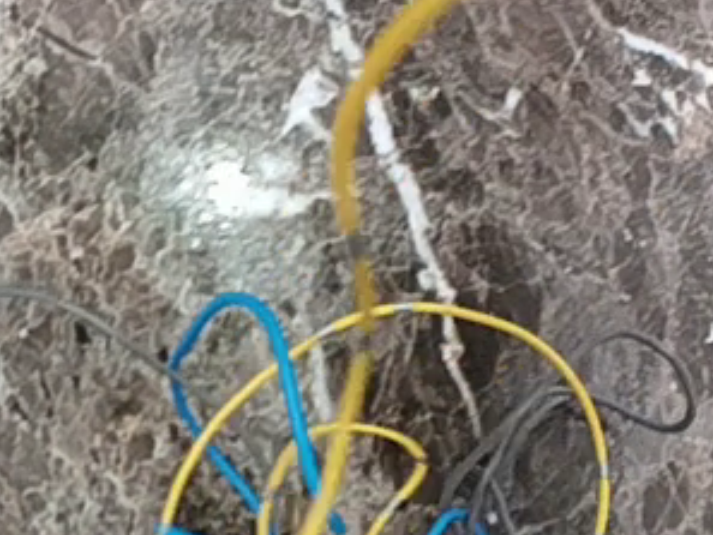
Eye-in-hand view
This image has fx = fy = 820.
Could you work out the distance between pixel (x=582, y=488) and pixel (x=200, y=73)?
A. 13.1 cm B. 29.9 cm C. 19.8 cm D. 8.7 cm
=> A. 13.1 cm
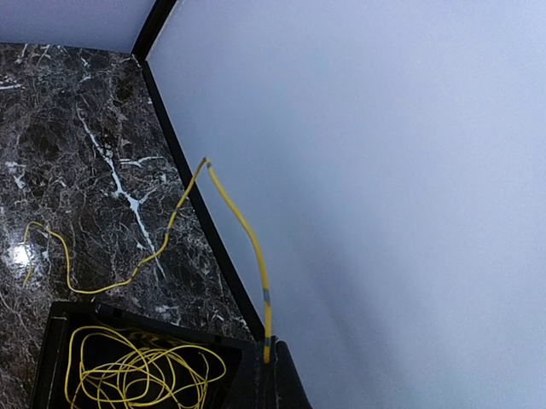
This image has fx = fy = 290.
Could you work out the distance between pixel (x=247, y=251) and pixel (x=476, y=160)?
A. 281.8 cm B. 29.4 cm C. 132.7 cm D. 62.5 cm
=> B. 29.4 cm
